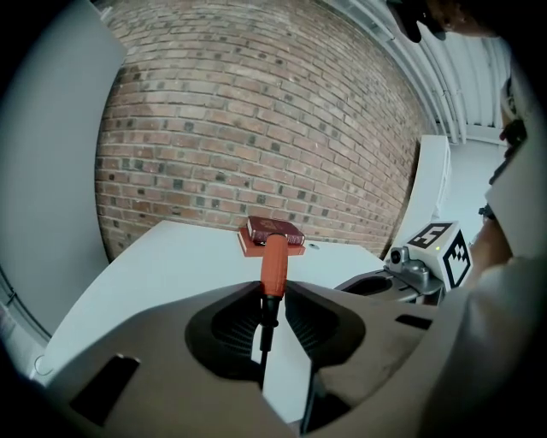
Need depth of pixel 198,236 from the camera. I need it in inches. 18.1 inches
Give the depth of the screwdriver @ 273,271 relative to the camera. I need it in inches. 4.2 inches
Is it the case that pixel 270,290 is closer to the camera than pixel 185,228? yes
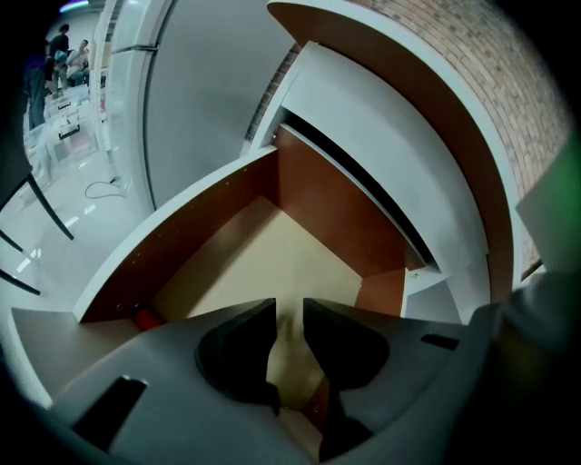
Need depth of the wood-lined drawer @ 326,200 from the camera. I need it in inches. 7.3 inches
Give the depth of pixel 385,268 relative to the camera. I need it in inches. 8.2 inches
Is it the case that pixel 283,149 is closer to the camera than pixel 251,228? yes
